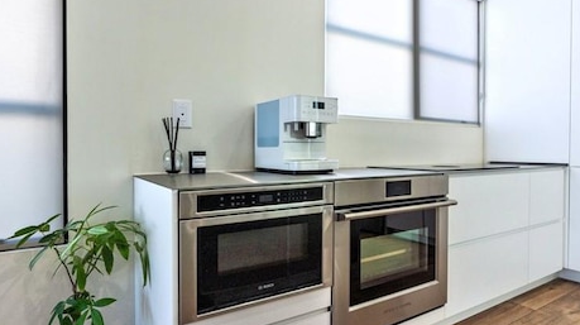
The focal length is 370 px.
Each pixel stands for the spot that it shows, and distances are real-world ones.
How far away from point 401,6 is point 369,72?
24.5 inches

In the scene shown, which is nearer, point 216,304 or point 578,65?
point 216,304

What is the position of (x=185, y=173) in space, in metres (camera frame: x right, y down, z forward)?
(-0.51, 0.05, 1.82)

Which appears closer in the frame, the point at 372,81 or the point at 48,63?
the point at 48,63

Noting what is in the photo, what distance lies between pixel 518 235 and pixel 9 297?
278 cm

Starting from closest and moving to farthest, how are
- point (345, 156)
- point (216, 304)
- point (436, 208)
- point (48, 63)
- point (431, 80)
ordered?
1. point (216, 304)
2. point (48, 63)
3. point (436, 208)
4. point (345, 156)
5. point (431, 80)

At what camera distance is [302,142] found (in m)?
1.82

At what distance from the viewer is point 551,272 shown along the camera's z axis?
2.73 meters

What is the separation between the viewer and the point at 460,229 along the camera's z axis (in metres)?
2.09

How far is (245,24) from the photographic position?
2.04 meters

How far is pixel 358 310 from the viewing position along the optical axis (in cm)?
165

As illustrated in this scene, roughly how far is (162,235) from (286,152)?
2.30 ft

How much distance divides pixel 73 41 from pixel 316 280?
1430mm

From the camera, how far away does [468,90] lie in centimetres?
327

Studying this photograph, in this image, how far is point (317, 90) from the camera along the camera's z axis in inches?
91.7

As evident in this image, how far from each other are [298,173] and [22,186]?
115 cm

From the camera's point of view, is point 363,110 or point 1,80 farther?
point 363,110

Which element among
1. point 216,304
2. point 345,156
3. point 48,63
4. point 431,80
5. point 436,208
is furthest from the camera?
point 431,80

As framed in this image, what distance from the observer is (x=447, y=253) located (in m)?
2.02

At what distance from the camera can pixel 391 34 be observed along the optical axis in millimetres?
2760

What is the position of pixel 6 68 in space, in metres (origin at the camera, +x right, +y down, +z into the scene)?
(-1.12, -0.37, 1.48)

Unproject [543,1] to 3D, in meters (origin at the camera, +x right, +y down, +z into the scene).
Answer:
(1.97, -1.24, 2.89)

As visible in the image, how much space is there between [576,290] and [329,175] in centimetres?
225
